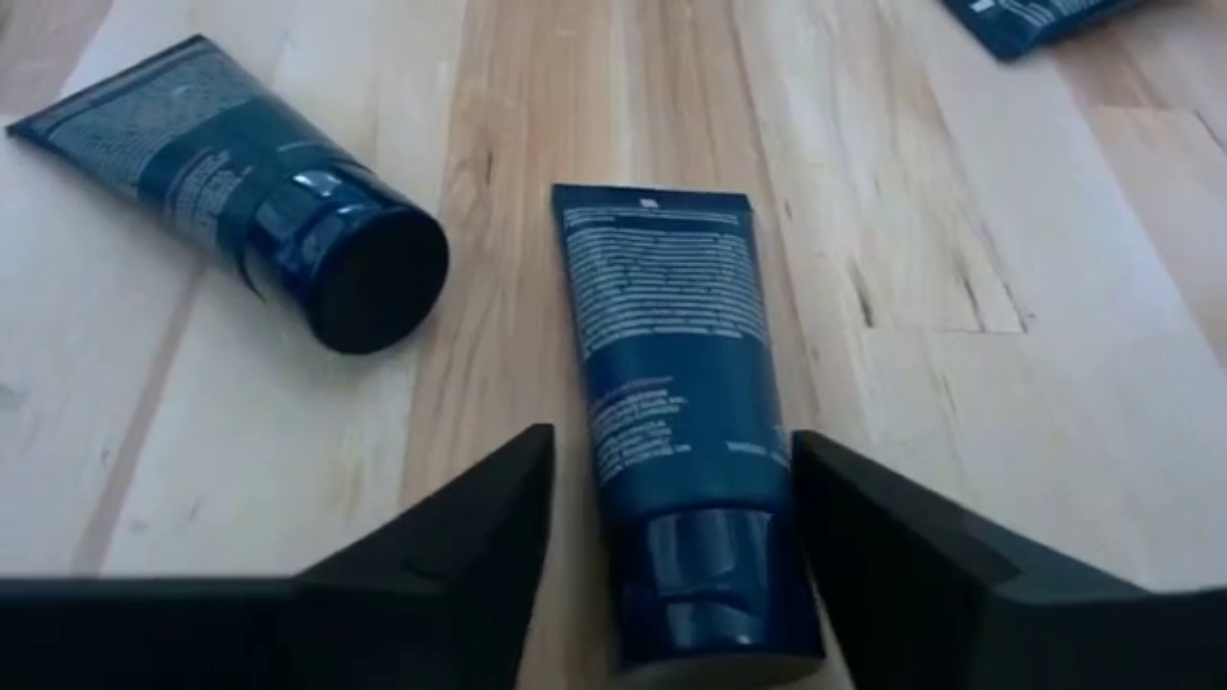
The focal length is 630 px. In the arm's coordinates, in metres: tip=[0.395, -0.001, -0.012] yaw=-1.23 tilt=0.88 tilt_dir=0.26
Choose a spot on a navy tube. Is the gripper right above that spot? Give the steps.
Navy tube: at (671, 399)
Spot straight below the gripper: (674, 454)
Offset right in the image: about -0.003 m
Offset up in the image: about 0.003 m
Image right, in the arm's axes = (cos(yaw), sin(yaw)) = (cos(-1.23), sin(-1.23)) = (0.334, -0.942)
Image up, in the arm's axes = (-sin(yaw), cos(yaw)) = (0.942, 0.334)
Move = offset right * image right + offset up * image up = -0.003 * (0.334, -0.942) + 0.003 * (0.942, 0.334) = (0.002, 0.004) m
New position = tip + move = (0.395, -0.001) + (0.002, 0.004) = (0.397, 0.003) m
Distance to move = sqrt(0.002^2 + 0.004^2) = 0.004 m
Lined up (within 0.02 m)? 0.004 < 0.02, so yes
